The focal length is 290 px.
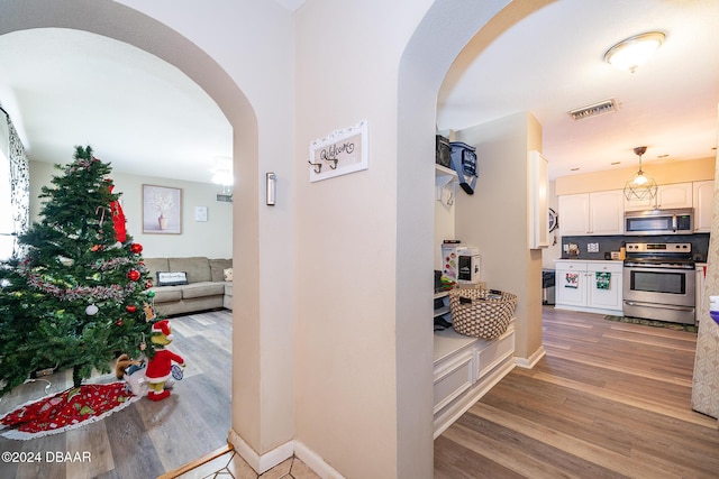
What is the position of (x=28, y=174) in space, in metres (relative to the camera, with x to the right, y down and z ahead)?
(-4.77, -0.94, 4.19)

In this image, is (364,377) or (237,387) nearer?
(364,377)

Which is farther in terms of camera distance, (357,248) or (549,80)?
(549,80)

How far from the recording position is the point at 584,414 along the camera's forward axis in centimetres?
197

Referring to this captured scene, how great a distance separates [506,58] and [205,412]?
3.18 m

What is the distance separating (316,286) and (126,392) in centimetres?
204

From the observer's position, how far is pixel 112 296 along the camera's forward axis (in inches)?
81.2

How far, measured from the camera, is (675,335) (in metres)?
3.60

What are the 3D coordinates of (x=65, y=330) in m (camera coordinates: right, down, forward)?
(-1.83, 0.57, 1.81)

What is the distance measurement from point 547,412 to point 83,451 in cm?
286

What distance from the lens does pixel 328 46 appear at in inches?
55.1

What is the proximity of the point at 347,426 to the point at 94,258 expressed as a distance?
2073 millimetres

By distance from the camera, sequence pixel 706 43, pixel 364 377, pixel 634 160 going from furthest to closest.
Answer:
pixel 634 160 > pixel 706 43 > pixel 364 377

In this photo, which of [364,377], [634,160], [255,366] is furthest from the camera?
[634,160]

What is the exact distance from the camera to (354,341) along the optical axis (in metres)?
1.27

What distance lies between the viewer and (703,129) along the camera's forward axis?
3145 mm

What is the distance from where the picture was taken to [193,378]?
8.30ft

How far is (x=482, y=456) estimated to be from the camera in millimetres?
1587

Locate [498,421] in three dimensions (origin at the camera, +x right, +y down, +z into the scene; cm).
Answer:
(91, 119, 190)

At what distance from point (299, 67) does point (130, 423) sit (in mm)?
2444

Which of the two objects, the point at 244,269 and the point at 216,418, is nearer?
the point at 244,269

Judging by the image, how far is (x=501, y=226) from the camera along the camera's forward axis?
277 centimetres

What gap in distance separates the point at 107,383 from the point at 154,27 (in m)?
2.76
